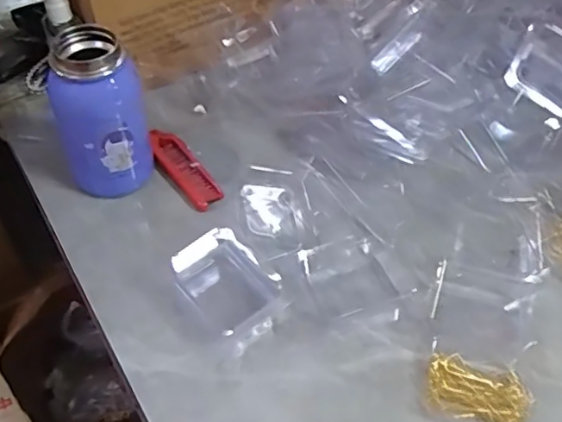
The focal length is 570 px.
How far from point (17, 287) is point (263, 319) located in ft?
1.653

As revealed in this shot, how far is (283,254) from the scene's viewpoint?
47.9cm

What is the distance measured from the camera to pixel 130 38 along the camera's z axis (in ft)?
1.892

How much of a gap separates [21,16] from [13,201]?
219 millimetres

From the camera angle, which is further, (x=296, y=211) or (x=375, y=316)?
(x=296, y=211)

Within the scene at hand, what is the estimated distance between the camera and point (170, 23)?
59.6 cm

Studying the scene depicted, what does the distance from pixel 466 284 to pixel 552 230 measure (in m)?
0.101

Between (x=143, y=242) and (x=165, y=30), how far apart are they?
0.799ft

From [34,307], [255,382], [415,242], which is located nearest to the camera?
[255,382]

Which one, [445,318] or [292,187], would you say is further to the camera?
[292,187]

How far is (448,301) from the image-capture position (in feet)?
1.533

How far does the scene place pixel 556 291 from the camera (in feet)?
1.571

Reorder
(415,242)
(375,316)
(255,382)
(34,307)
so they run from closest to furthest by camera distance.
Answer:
(255,382), (375,316), (415,242), (34,307)

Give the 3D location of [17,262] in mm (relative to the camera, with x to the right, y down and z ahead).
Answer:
(-363, 71, 768)

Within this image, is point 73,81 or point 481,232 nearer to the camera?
point 73,81

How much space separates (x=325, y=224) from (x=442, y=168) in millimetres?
128

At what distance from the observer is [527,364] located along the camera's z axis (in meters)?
0.432

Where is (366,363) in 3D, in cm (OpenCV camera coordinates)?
(6.4, 11.5, 43.1)

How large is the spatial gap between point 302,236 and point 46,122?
1.029 feet

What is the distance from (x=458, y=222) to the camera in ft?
1.699

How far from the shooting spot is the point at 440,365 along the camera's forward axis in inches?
16.44

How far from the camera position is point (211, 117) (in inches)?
23.39

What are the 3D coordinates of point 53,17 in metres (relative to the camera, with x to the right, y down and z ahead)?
(-0.222, -0.188, 0.547)
